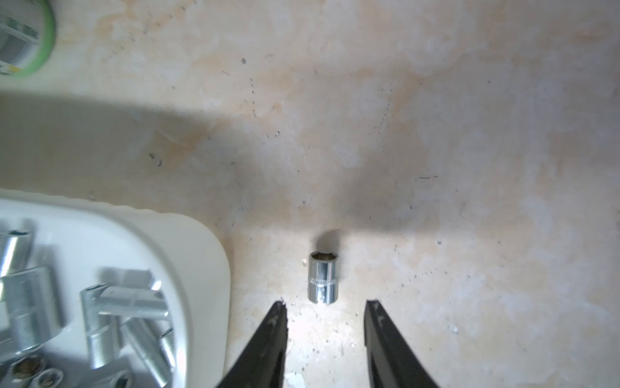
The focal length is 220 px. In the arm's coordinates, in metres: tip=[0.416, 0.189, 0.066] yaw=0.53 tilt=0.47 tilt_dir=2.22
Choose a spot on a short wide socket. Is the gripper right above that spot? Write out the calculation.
Short wide socket: pixel (321, 262)
Where the gripper would land: (323, 280)
Error right in the picture ≈ -0.001 m
Error up in the picture ≈ 0.011 m
Picture right, in the arm's axes = (cos(yaw), sin(yaw)) = (cos(0.53), sin(0.53)) = (0.863, 0.506)
Picture up, in the arm's axes = (-sin(yaw), cos(yaw)) = (-0.506, 0.863)
Move = error right · picture right + error up · picture up = -0.001 · (0.863, 0.506) + 0.011 · (-0.506, 0.863) = (-0.006, 0.009) m
Goal = tip + move = (0.416, 0.189) + (-0.006, 0.009) = (0.410, 0.198) m
Distance to move = √((-0.006)² + 0.009²) = 0.011 m
Lined up (within 0.02 m)? 0.011 < 0.02, so yes
